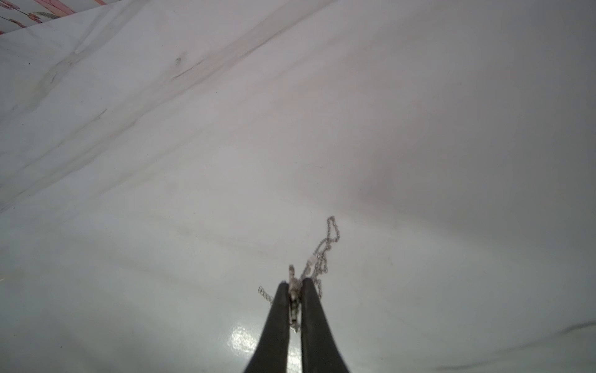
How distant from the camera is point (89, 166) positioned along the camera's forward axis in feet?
0.83

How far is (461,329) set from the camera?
119 millimetres

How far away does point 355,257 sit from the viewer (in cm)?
14.2

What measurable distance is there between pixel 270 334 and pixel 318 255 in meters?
0.09

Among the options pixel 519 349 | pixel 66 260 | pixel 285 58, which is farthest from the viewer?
pixel 66 260

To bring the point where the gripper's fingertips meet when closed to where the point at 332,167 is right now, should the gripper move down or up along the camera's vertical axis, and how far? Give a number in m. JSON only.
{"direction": "up", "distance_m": 0.059}

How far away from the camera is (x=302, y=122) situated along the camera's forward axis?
0.16 metres

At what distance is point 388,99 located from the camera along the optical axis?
14.2cm

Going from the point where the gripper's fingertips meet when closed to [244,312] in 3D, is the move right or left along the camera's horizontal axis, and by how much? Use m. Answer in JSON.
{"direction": "left", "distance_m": 0.038}

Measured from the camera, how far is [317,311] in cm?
7.5

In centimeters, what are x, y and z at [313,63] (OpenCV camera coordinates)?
(1.7, -8.4, 16.3)

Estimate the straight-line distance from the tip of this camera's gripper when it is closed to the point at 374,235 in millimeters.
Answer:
72

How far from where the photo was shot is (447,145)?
5.06 inches

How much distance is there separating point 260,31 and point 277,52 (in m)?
0.03

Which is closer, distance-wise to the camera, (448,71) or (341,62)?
(448,71)

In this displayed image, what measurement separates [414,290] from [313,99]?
13.9 centimetres

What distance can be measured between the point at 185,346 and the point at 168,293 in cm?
4.5

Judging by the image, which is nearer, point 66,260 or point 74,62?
point 66,260

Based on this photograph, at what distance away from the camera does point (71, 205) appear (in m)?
0.26

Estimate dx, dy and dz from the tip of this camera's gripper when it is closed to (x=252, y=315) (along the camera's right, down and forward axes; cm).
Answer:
(-3.1, 4.9, 6.9)

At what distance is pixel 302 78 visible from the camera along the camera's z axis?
0.543 ft

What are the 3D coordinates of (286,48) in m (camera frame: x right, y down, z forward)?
(-0.004, -0.100, 0.172)

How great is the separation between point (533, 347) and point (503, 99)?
0.13 m

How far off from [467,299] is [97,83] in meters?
0.41

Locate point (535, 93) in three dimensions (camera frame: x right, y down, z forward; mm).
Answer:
(136, -44, 116)

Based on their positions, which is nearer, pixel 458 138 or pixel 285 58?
pixel 458 138

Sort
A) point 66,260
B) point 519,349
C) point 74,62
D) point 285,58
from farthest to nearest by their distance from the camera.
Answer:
1. point 74,62
2. point 66,260
3. point 285,58
4. point 519,349
